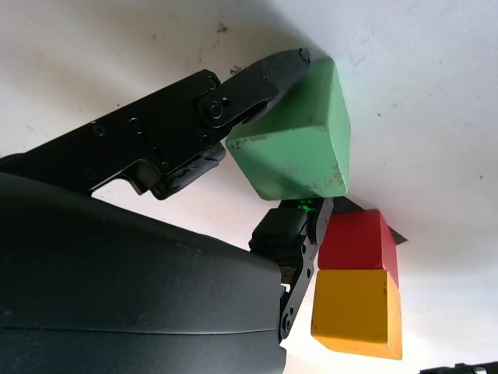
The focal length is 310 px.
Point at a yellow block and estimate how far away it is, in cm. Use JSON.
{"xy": [356, 308], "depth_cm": 19.2}
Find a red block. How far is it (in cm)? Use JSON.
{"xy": [359, 241], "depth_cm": 22.1}
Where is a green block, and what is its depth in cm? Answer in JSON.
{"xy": [291, 153], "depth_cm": 13.5}
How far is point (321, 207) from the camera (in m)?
0.15
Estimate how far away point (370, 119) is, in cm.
16.6
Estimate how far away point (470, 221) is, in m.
0.22
